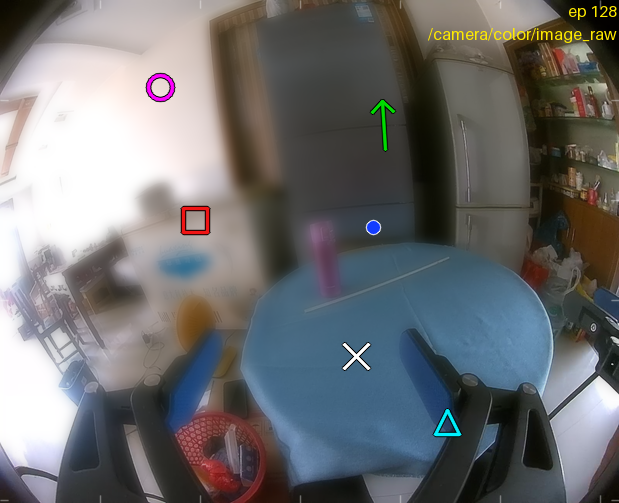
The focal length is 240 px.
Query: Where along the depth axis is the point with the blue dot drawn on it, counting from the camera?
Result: 100.1cm
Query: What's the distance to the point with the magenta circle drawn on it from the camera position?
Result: 139.2cm
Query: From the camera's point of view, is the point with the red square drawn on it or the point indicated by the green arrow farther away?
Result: The point with the red square drawn on it
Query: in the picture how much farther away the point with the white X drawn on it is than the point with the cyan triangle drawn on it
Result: 39.2cm
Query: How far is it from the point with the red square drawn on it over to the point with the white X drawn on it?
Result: 110.2cm
